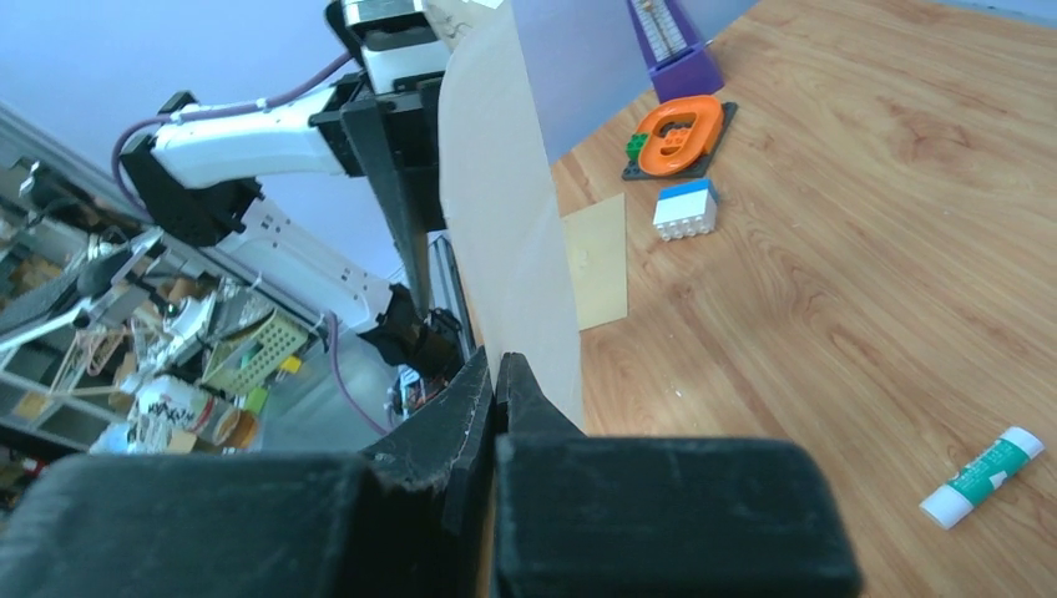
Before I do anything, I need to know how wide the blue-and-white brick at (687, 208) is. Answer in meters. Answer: approximately 0.071 metres
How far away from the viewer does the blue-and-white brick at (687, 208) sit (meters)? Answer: approximately 0.625 metres
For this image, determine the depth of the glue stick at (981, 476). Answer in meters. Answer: approximately 0.346 metres
